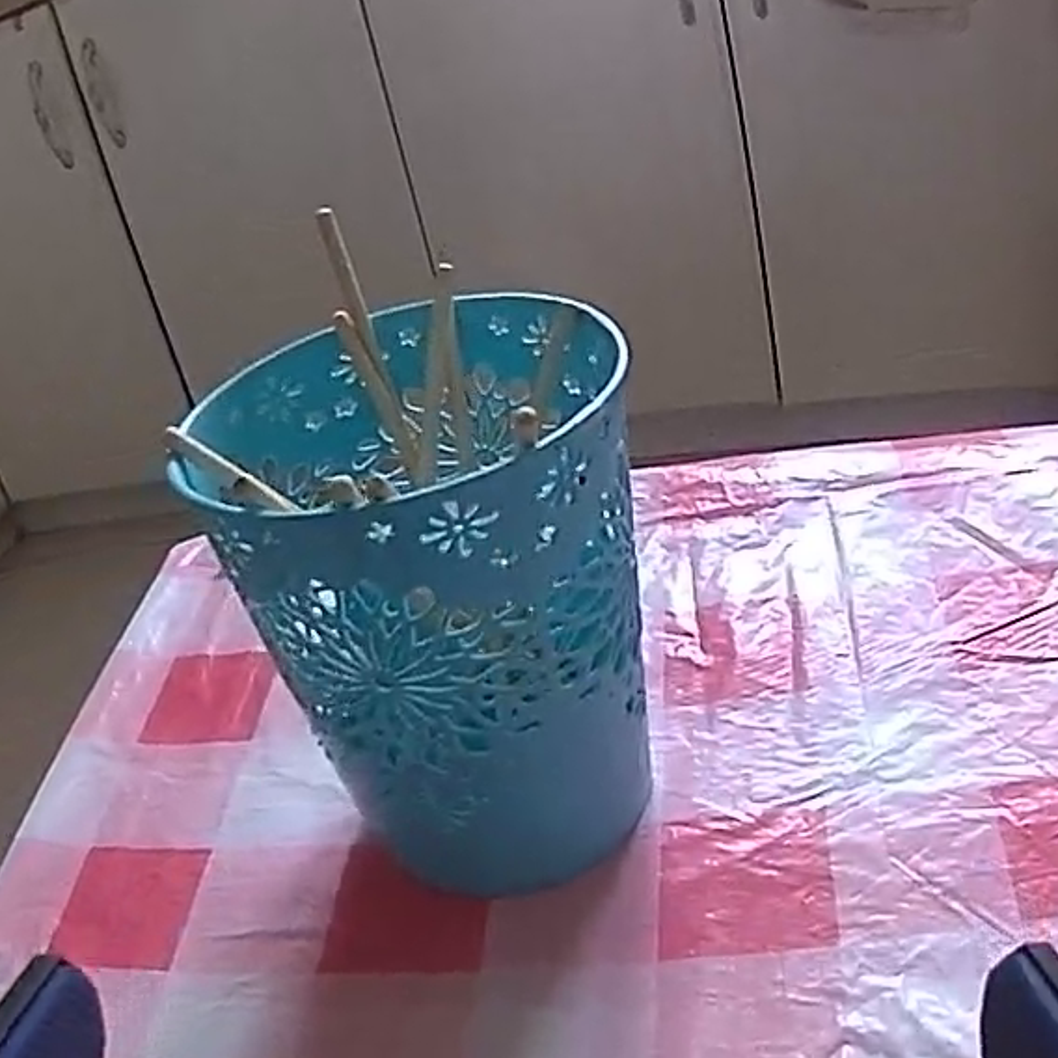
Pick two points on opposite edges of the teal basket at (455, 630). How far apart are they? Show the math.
True size ~ 10.9 cm
Edges: (248, 609), (637, 587)
Apparent size = sqrt((637 - 248)**2 + (609 - 587)**2) = 390 px
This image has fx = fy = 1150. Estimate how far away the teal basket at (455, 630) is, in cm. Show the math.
Depth = focal length * true size / apparent size = 1150 * 10.9 / 390 = 32.1 cm
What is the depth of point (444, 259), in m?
1.255
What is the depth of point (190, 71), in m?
1.136
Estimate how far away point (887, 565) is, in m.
0.460
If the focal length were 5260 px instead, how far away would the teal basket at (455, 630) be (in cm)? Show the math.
Depth = focal length * true size / apparent size = 5260 * 10.9 / 390 = 147.0 cm
